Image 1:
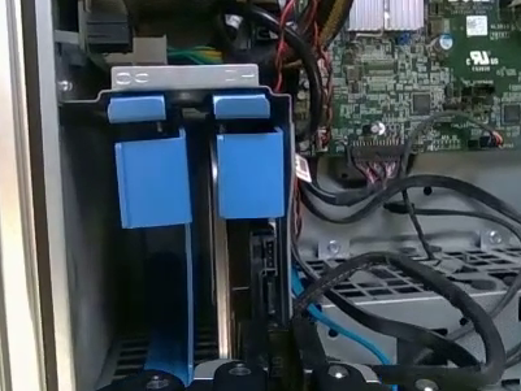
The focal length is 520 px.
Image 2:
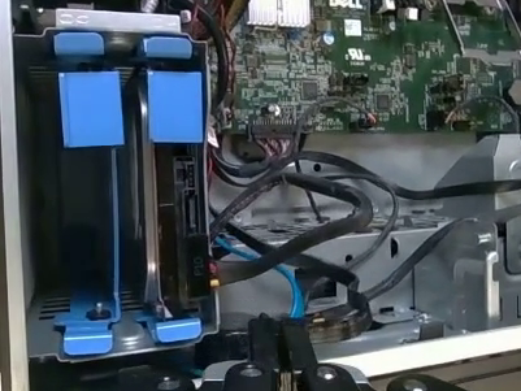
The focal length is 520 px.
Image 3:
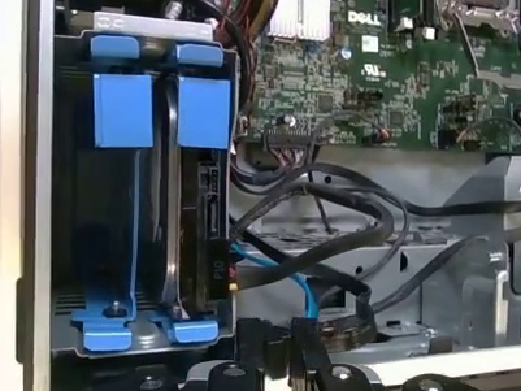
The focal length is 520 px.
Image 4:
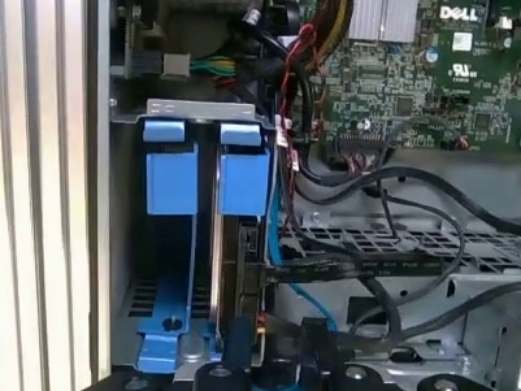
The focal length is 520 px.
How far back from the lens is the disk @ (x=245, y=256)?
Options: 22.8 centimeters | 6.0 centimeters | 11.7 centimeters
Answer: 22.8 centimeters
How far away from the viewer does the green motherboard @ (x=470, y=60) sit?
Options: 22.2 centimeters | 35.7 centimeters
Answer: 35.7 centimeters
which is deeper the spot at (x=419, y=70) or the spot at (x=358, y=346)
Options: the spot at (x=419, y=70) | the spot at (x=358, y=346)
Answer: the spot at (x=419, y=70)
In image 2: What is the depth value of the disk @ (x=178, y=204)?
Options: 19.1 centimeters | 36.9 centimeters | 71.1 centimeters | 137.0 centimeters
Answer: 19.1 centimeters
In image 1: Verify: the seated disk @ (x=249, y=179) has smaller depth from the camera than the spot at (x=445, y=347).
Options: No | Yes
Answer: Yes
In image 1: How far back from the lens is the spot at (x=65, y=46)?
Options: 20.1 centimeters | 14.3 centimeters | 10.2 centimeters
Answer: 14.3 centimeters
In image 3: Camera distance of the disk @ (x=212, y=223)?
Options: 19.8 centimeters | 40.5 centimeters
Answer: 19.8 centimeters
